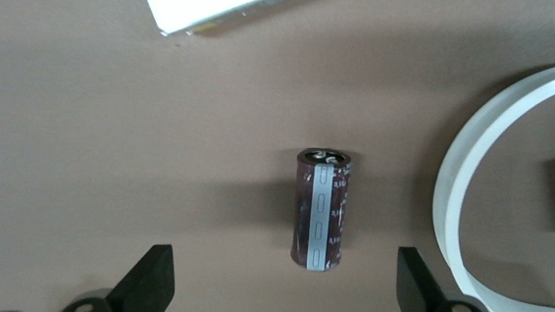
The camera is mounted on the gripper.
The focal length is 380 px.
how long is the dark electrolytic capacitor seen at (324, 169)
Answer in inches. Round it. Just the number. 3
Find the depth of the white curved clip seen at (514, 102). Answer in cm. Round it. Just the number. 19
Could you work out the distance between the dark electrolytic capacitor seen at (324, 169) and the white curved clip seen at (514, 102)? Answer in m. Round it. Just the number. 0.10
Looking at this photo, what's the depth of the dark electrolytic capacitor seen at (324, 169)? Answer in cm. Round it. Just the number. 19
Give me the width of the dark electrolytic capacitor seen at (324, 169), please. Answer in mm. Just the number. 25
